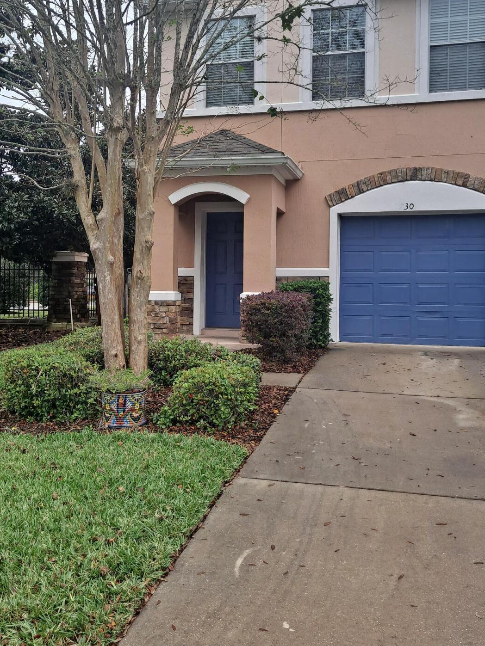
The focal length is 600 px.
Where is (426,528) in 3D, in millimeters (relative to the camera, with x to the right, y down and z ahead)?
(1119, 1242, 3768)

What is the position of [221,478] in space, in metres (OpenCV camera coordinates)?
(-0.15, 1.12, 4.40)

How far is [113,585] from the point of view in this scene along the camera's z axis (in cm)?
302

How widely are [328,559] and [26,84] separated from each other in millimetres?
8031

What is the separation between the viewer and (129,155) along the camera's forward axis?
408 inches

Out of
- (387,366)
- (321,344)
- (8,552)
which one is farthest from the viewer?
(321,344)

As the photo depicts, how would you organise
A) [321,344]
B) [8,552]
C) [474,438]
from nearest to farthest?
[8,552], [474,438], [321,344]

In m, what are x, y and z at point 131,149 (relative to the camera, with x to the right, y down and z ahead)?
(-2.02, -3.16, 10.63)

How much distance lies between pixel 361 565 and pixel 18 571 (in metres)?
1.79

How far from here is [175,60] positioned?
611cm

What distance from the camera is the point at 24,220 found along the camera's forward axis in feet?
38.0

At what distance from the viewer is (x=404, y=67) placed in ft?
34.8

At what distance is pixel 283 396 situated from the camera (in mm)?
6900

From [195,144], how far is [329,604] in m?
6.02

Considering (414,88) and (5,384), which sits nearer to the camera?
(5,384)

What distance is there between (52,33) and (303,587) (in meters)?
5.53

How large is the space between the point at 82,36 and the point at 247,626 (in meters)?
5.45

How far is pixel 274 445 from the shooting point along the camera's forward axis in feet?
17.3

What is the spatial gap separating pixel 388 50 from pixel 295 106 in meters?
1.91

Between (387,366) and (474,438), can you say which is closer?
(474,438)

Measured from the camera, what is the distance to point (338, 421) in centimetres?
597

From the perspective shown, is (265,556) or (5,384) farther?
(5,384)

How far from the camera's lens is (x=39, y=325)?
43.2ft
